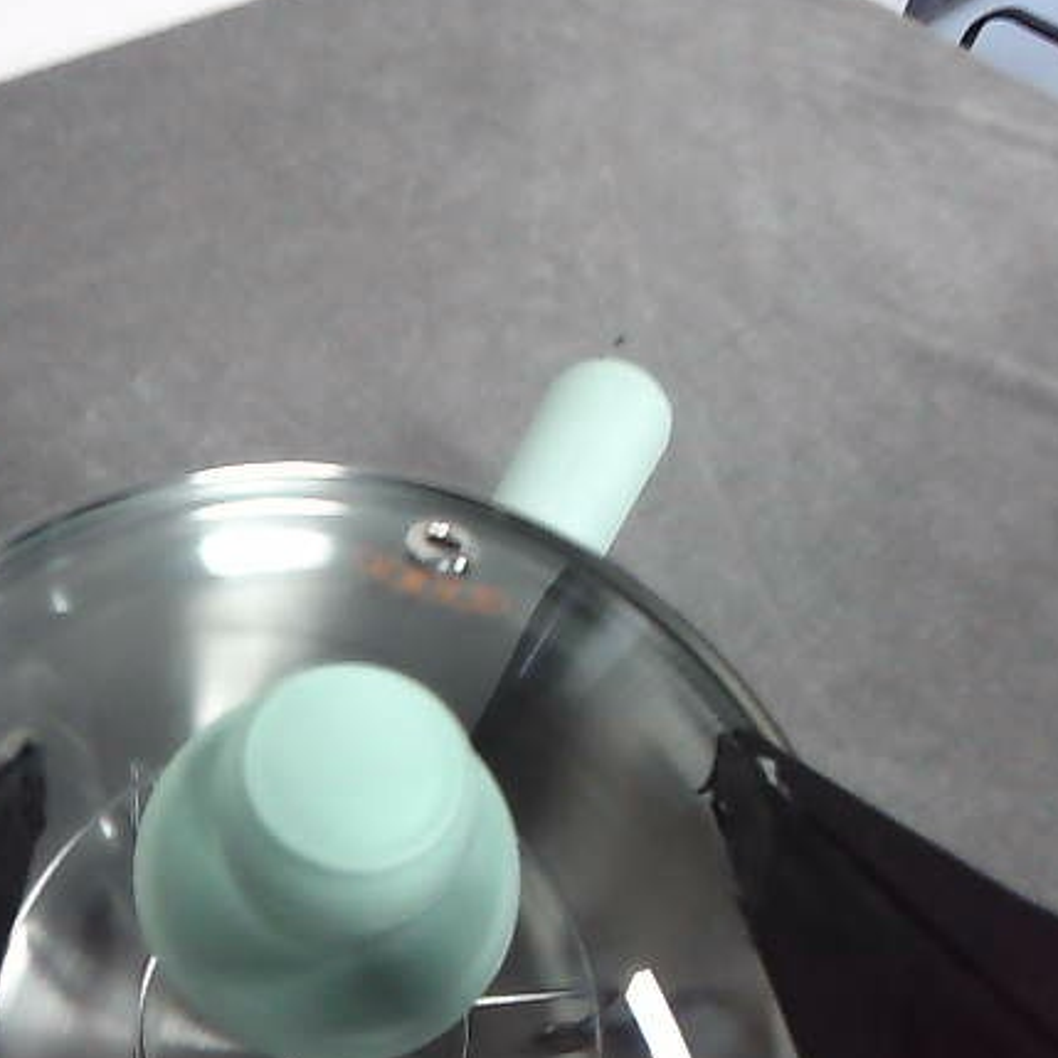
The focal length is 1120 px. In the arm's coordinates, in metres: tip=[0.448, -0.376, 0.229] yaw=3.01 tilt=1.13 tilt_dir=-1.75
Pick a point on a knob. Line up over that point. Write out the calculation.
Knob: at (326, 861)
Spot straight below the gripper: (386, 791)
Offset right in the picture ≈ -0.006 m
Offset up in the picture ≈ -0.008 m
Picture right, in the arm's axes = (cos(yaw), sin(yaw)) = (cos(3.01), sin(3.01)) = (-0.991, 0.131)
Picture up, in the arm's axes = (-sin(yaw), cos(yaw)) = (-0.131, -0.991)
Move = offset right × picture right + offset up × picture up = -0.006 × (-0.991, 0.131) + (-0.008) × (-0.131, -0.991) = (0.007, 0.007) m
Target = tip + move = (0.448, -0.376) + (0.007, 0.007) = (0.455, -0.369) m
Distance to move = √(0.007² + 0.007²) = 0.010 m
Already lined up (within 0.02 m)? 0.010 < 0.02, so yes
